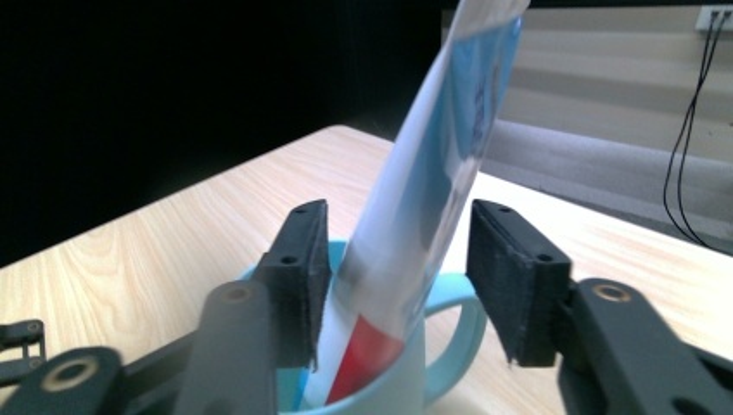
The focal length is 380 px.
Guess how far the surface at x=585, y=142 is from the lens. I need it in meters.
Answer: About 1.433 meters.
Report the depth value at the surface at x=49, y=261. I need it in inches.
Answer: About 15.1 inches.
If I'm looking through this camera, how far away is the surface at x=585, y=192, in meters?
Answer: About 1.507 meters.
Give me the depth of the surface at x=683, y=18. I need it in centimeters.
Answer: About 103.5 centimeters.
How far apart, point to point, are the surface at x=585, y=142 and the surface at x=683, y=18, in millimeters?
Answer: About 486 millimeters.
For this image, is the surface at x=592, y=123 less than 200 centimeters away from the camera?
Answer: Yes.
